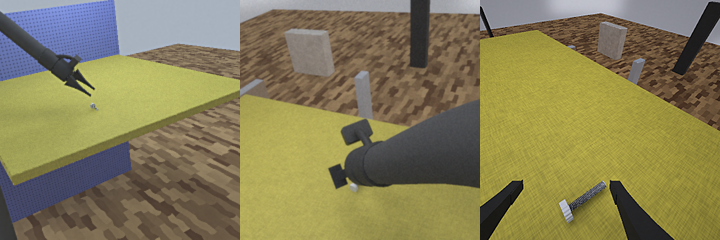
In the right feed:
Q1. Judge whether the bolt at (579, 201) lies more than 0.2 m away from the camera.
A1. Nope.

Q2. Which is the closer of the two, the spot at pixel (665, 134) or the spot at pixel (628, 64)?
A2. The spot at pixel (665, 134).

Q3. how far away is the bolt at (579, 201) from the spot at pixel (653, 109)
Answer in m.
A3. About 0.200 m.

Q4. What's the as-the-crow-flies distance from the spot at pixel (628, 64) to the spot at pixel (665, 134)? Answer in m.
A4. About 2.408 m.

